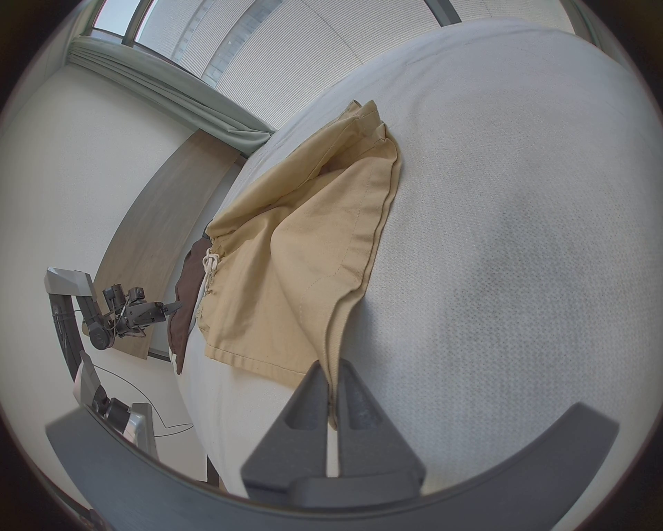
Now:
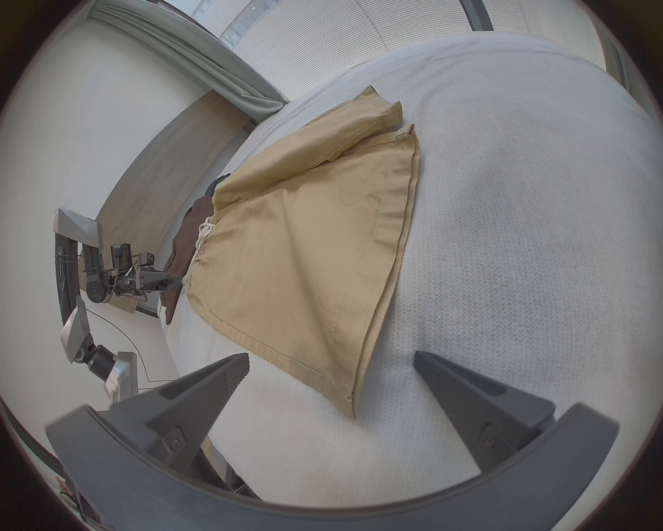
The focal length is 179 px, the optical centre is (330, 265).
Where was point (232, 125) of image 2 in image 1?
[223, 161]
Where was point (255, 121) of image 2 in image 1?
[245, 155]
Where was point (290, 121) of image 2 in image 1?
[277, 151]
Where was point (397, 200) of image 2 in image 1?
moved
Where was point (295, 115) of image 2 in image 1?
[283, 143]
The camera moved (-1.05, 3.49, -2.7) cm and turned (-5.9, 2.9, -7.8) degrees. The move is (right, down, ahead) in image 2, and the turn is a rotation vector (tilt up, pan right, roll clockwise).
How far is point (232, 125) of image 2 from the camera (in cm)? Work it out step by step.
Match in image 1: (223, 161)
Lens distortion: too large to triangulate
Depth by eye: about 97.0 cm
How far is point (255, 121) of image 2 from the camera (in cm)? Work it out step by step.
Match in image 1: (245, 155)
Lens distortion: too large to triangulate
Depth by eye: about 105.6 cm
